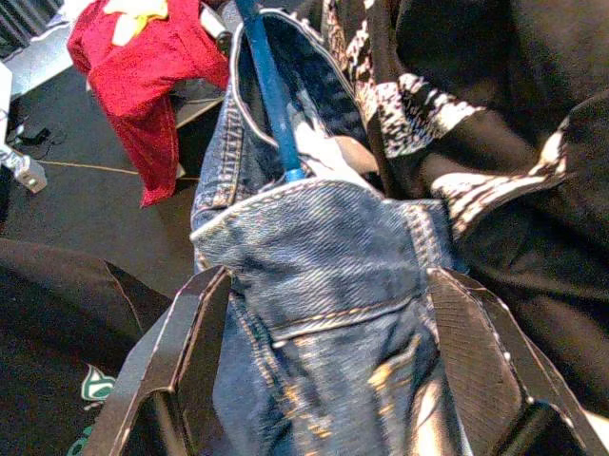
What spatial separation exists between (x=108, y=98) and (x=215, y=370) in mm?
1196

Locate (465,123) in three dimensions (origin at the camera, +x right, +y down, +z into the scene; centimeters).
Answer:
(6.8, -4.4, 16.6)

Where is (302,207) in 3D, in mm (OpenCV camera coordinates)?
(-1, -6, 122)

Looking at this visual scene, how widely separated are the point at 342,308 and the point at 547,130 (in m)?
0.100

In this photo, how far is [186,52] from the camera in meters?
1.063

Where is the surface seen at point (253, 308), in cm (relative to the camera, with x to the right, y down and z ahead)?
(-1.7, 2.7, 13.0)

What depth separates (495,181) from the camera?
157 mm

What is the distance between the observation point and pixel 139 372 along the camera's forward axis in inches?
2.75

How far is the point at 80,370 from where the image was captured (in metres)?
0.315

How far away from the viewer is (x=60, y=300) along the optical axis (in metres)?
0.300

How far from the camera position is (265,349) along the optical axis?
13.0 centimetres

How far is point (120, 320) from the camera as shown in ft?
1.113

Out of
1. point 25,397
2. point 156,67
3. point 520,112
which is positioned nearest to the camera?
point 520,112

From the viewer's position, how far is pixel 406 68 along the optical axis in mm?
181

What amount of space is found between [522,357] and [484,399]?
0.013m

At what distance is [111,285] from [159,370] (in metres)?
0.314

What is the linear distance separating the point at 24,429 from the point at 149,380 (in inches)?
11.36

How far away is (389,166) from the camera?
0.208 metres

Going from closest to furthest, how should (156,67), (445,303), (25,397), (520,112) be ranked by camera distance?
(445,303), (520,112), (25,397), (156,67)

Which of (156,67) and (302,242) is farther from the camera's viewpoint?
(156,67)

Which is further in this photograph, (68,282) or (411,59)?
(68,282)

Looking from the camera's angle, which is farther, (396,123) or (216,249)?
(396,123)

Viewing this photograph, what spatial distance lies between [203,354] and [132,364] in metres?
0.015
